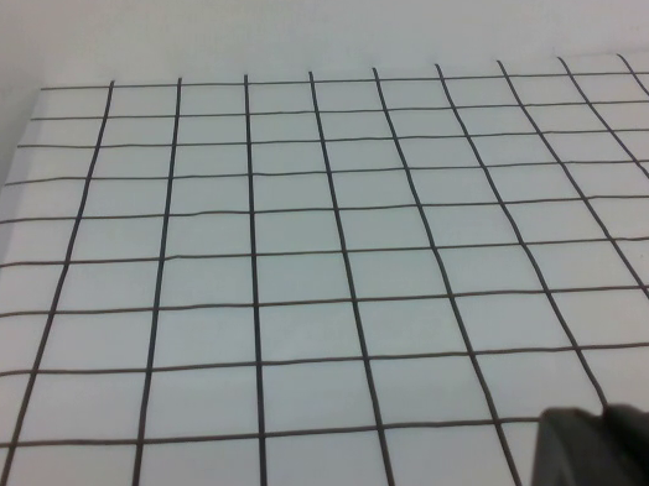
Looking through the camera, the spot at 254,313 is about 38.9 centimetres away.
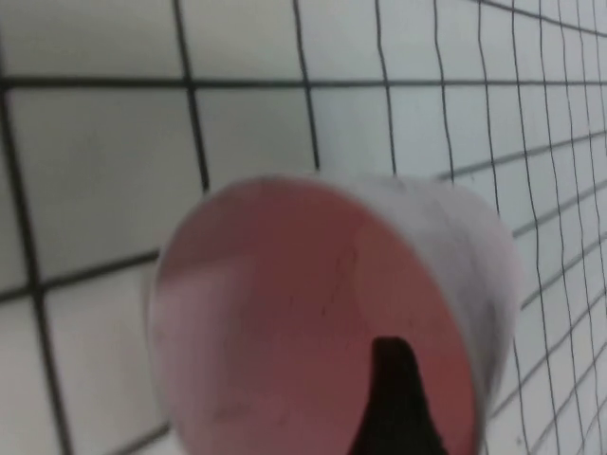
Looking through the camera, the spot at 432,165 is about 33.2 centimetres away.
